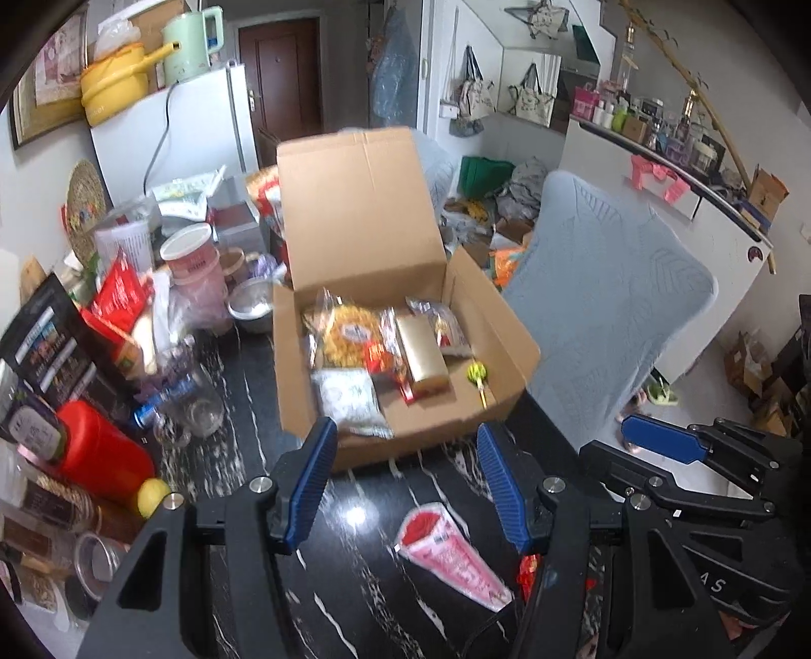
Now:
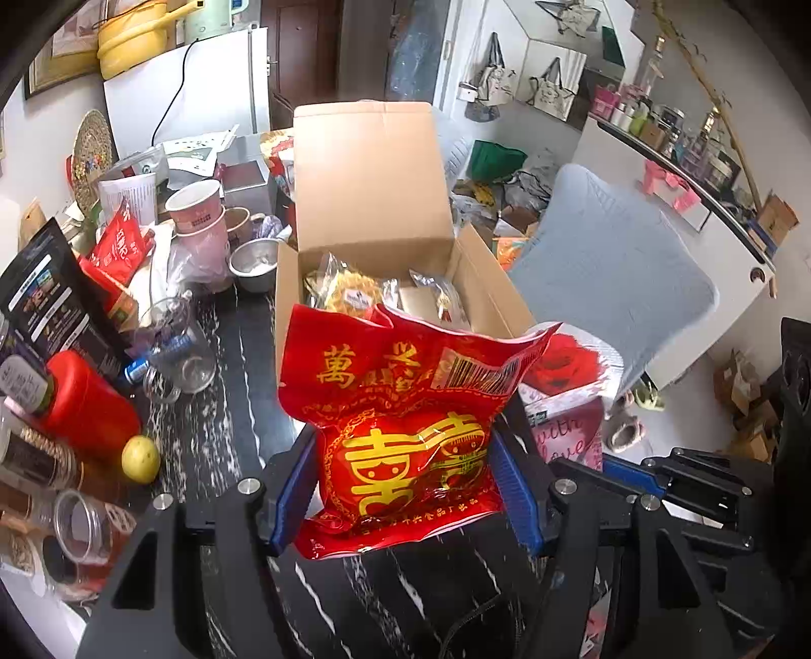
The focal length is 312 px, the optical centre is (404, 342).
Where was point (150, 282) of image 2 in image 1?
[153, 329]
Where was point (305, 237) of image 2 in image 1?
[299, 276]
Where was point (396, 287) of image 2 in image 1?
[394, 317]
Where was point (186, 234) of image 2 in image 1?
[183, 282]
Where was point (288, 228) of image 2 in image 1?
[283, 267]
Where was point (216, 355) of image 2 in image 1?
[223, 397]
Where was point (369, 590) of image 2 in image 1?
[389, 615]
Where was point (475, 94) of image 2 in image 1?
[457, 110]
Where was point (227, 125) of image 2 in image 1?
[215, 165]
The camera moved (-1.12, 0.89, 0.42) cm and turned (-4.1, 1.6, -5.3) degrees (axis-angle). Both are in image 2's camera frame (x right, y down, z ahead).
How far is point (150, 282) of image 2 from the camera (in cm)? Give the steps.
Same point in image 1: (153, 329)
Lens distortion: too large to triangulate
Depth by eye ≈ 33.8 cm
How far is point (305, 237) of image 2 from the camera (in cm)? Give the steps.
Same point in image 1: (299, 276)
Lens distortion: too large to triangulate
Depth by eye ≈ 38.9 cm
